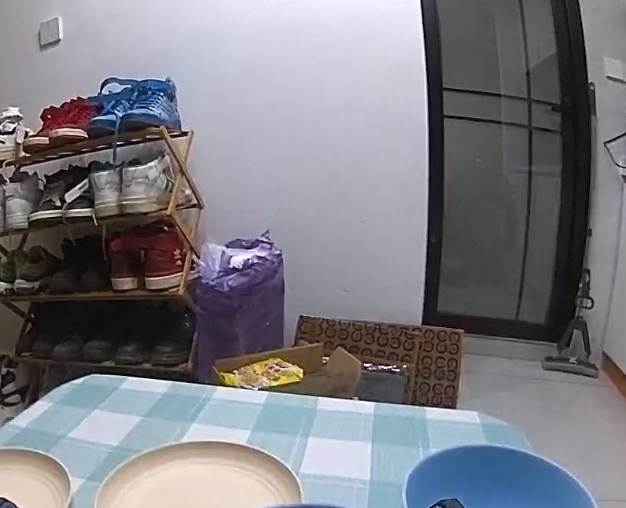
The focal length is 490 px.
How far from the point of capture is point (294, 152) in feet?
4.489

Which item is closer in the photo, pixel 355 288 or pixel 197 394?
pixel 197 394

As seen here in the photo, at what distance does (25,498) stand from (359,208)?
1.140 m

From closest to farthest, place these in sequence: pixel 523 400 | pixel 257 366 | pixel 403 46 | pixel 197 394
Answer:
pixel 197 394 < pixel 257 366 < pixel 403 46 < pixel 523 400

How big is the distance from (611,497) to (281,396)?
1075mm

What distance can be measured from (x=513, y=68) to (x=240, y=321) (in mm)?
1587

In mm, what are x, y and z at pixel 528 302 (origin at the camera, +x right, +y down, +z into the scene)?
(968, 165, 2001)

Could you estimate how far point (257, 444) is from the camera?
53.0cm

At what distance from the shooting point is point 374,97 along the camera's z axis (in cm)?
130.8

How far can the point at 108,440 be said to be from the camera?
20.23 inches

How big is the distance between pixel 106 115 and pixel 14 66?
0.723 metres

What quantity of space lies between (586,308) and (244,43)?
170.1cm

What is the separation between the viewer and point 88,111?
122.1cm

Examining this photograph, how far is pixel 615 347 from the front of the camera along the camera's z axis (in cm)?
178.6

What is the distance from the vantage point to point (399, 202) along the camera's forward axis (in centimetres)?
135.4

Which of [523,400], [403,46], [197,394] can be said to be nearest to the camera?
[197,394]

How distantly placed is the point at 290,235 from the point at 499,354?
118.3 centimetres

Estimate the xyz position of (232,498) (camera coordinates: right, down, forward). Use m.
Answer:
(-0.075, 0.239, 0.425)

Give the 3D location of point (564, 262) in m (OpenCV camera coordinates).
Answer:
(1.107, -0.024, 1.926)

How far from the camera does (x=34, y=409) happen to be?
581 millimetres

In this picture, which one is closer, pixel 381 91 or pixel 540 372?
pixel 381 91

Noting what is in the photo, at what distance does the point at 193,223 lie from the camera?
4.476 feet
